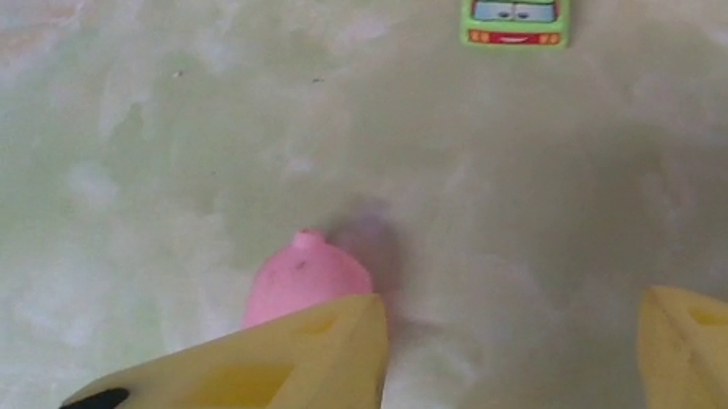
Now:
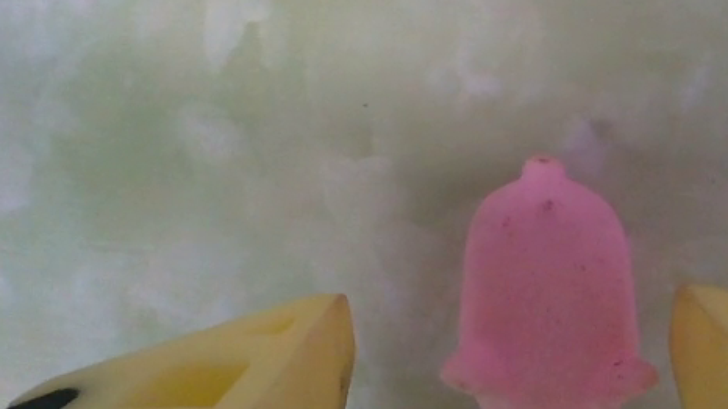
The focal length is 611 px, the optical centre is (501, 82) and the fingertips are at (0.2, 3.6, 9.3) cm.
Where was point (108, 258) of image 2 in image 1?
[3, 280]
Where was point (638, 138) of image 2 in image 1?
[408, 215]
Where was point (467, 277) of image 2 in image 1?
[248, 312]
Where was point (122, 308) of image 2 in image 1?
[9, 320]
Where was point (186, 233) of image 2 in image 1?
[65, 265]
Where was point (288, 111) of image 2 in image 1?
[154, 175]
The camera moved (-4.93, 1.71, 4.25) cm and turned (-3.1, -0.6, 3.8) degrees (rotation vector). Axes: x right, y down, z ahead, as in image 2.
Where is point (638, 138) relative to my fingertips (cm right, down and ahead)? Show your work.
Match in image 1: (408, 215)
Lens distortion: small
Corrected for the turn = (408, 215) rotated by (3.1, 0.6, -3.8) degrees = (423, 186)
Parallax in x = 423 - 638 = -215 px
Pixels from centre = 423 - 501 = -78 px
Depth = (focal length * move right - pixels from centre * move ahead) / parallax = (611 * (-4.93) - (-78) * 4.25) / (-215) = (-3012.23 - (-331.5)) / (-215) = -2680.73 / (-215) = 12.5 cm
Right of the camera = (x - centre x) * depth / focal length = (638 - 501) * 12.5 / 611 = 2.8 cm
Down from the camera = (y - centre y) * depth / focal length = (138 - 82) * 12.5 / 611 = 1.1 cm
Offset = (right, down, depth) - fingertips = (2.8, 1.1, 12.5) - (0.2, 3.6, 9.3) = (2.6, -2.5, 3.2) cm
Would closing now pinch that exact spot? no
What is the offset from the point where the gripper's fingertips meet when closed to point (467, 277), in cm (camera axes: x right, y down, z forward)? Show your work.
Match in image 1: (248, 312)
Lens distortion: small
Corrected for the turn = (248, 312) rotated by (3.1, 0.6, -3.8) degrees = (275, 290)
Parallax in x = 275 - 467 = -192 px
Pixels from centre = 275 - 501 = -226 px
Depth = (focal length * move right - pixels from centre * move ahead) / parallax = (611 * (-4.93) - (-226) * 4.25) / (-192) = (-3012.23 - (-960.5)) / (-192) = -2051.73 / (-192) = 10.7 cm
Right of the camera = (x - centre x) * depth / focal length = (467 - 501) * 10.7 / 611 = -0.6 cm
Down from the camera = (y - centre y) * depth / focal length = (277 - 82) * 10.7 / 611 = 3.4 cm
Offset = (right, down, depth) - fingertips = (-0.6, 3.4, 10.7) - (0.2, 3.6, 9.3) = (-0.8, -0.2, 1.4) cm
Would closing now pinch that exact spot? maybe
